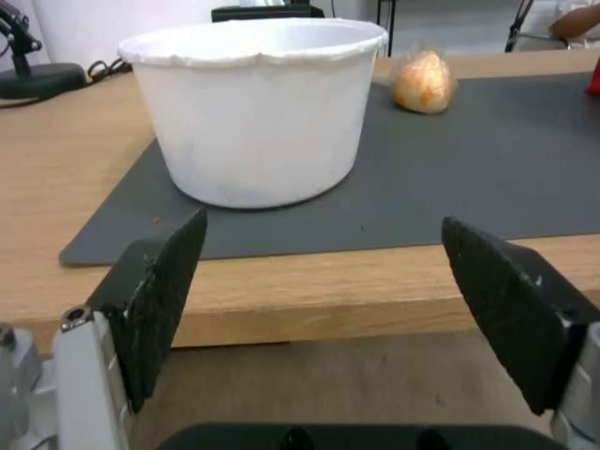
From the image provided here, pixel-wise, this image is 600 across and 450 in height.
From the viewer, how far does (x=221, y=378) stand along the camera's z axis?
105.9 centimetres

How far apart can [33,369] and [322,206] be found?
20.6cm

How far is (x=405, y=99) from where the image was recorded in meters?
0.414

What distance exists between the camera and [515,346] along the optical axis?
8.4cm

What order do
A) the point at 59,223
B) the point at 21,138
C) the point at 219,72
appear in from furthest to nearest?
the point at 21,138 > the point at 59,223 > the point at 219,72

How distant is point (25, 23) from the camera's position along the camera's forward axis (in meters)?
0.571

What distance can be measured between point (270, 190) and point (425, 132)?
0.737 feet

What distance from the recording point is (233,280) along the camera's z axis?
20.3 cm

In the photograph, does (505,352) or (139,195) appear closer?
(505,352)

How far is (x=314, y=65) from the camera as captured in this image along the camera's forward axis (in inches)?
8.05

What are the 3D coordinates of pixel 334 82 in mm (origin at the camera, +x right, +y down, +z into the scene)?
(26, -78, 219)

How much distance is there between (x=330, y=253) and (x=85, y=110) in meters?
0.486

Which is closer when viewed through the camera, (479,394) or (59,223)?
(59,223)

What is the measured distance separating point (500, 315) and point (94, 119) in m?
0.541

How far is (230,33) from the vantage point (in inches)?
14.33

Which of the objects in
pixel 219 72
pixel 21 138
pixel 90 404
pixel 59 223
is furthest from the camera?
pixel 21 138

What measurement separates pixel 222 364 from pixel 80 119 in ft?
2.662

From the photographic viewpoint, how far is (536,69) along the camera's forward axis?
60.2 centimetres

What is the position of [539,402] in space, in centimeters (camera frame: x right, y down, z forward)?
(6.2, 3.4, 7.7)

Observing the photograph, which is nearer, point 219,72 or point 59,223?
point 219,72

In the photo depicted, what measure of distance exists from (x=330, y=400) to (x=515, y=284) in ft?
3.245

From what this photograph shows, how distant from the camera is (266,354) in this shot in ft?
3.675

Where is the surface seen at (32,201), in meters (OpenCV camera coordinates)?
(-0.252, -0.017, 0.286)
